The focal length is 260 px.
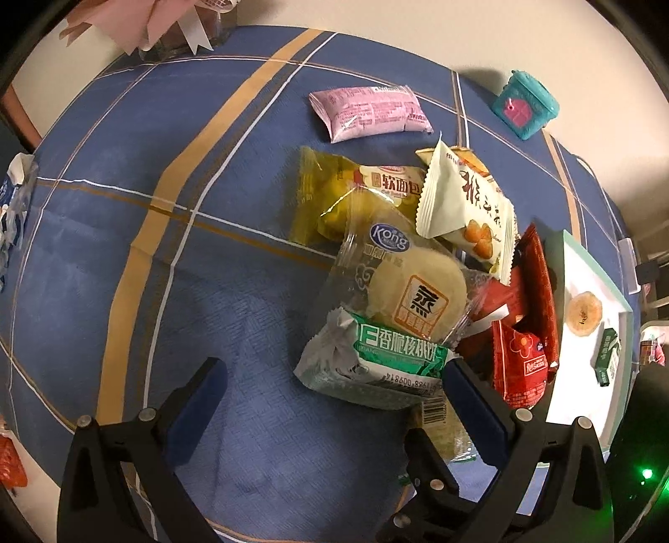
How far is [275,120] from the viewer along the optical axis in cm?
19.0

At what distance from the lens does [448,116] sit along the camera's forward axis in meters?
0.226

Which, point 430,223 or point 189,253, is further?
point 189,253

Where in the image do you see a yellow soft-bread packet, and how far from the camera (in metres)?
[335, 196], 0.133 metres

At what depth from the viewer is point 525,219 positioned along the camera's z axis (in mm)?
209

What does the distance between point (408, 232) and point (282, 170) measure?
0.366 feet

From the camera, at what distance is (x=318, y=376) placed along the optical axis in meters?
0.118

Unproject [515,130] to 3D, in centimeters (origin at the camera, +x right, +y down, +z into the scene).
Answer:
(26.6, -22.9, 25.2)

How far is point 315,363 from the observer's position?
0.397 feet

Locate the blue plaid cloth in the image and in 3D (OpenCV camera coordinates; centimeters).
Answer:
[126, 259], at (-15.4, -2.0, 14.5)

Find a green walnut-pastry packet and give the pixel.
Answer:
(376,368)

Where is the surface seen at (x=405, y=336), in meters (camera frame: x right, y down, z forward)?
(0.033, 0.023, 0.112)

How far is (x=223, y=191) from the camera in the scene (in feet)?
0.550

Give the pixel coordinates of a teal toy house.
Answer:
(525, 105)

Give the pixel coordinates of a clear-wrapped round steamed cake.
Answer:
(414,293)

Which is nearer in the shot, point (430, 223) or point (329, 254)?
point (430, 223)

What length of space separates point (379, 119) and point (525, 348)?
8.01 inches

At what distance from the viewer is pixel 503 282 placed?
146 mm

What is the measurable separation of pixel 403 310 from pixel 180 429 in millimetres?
106

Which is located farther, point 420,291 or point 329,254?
point 329,254

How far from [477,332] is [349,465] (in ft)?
0.401

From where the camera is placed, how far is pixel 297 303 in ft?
0.519
